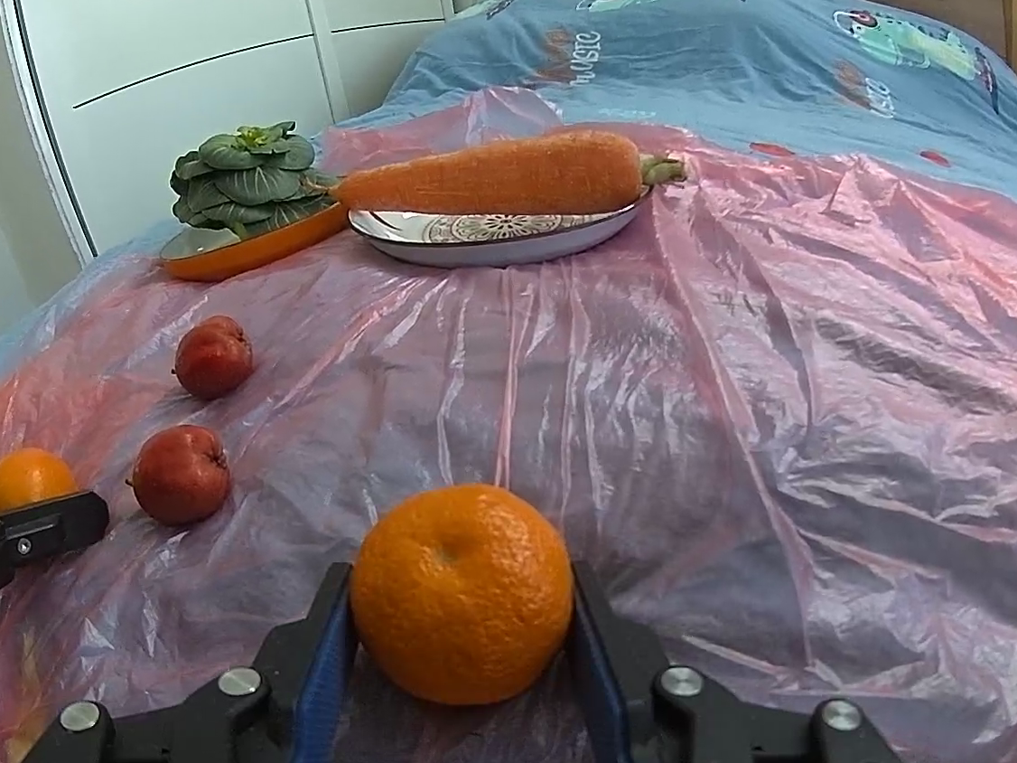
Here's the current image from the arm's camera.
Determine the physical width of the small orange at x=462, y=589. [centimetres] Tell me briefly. Somewhere near 4.2 cm.
